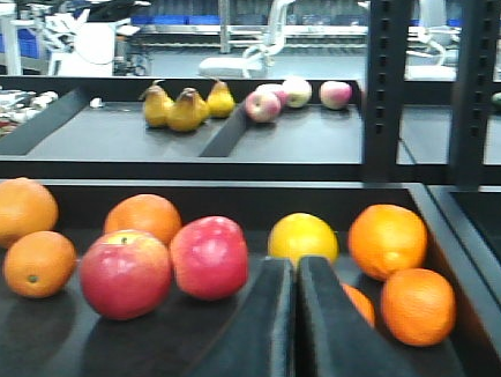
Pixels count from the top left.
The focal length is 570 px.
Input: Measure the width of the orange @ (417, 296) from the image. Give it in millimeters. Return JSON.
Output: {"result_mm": 71}
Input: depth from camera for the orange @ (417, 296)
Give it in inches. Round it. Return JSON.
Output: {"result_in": 22}
